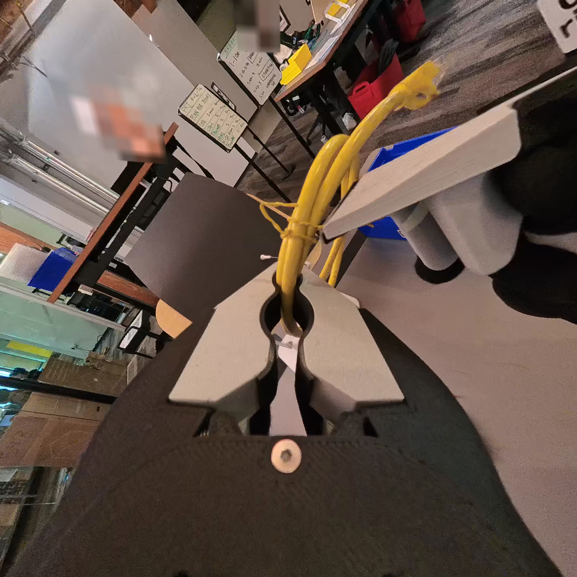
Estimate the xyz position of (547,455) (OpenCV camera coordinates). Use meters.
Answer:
(0.297, 0.192, 0.278)

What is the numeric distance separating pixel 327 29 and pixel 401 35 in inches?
38.84

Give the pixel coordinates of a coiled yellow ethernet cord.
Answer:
(312, 199)

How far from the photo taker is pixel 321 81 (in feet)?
6.914

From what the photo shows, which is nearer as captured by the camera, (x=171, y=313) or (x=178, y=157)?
(x=171, y=313)

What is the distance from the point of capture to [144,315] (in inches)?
79.20

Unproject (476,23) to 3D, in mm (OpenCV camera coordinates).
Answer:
(1502, -2114, 1934)

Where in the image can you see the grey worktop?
(468, 359)

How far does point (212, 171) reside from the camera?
14.000 feet

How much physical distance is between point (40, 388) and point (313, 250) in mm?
1797

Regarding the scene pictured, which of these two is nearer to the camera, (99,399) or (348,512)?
(348,512)

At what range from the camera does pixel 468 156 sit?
0.076 metres

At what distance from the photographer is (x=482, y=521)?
0.135ft

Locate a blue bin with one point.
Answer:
(392, 228)

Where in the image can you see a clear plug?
[432,73]

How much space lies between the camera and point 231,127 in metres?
1.423

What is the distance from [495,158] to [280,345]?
546 mm

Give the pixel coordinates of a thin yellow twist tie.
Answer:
(293, 226)

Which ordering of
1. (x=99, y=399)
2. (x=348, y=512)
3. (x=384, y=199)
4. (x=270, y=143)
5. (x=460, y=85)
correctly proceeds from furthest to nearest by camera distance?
(x=270, y=143), (x=460, y=85), (x=99, y=399), (x=384, y=199), (x=348, y=512)

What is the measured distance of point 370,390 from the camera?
0.066 metres

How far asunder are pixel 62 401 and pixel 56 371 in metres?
0.581

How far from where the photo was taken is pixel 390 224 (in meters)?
0.512
